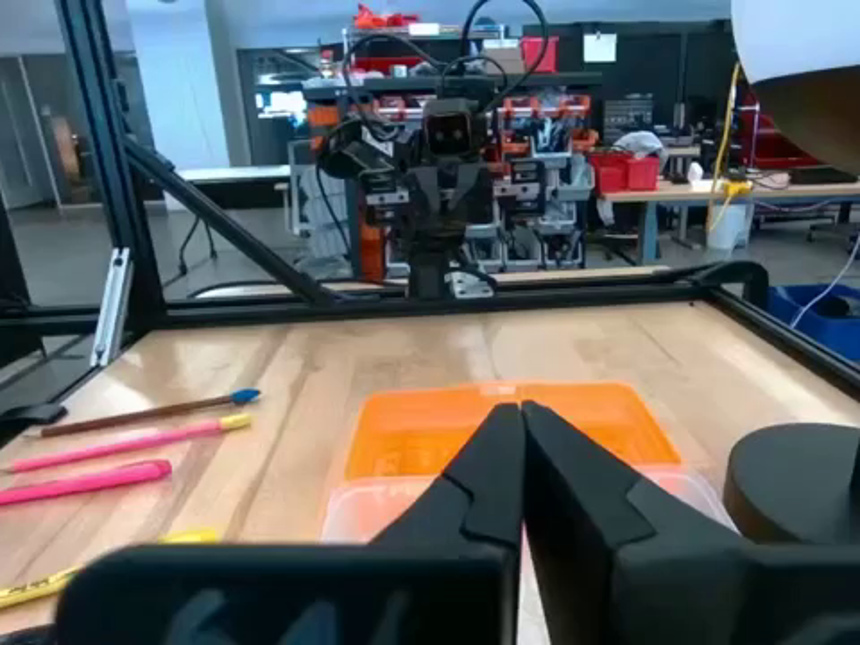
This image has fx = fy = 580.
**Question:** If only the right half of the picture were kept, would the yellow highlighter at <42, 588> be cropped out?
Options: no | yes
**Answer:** yes

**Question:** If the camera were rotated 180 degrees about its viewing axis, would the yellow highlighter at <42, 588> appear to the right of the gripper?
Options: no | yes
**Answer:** yes

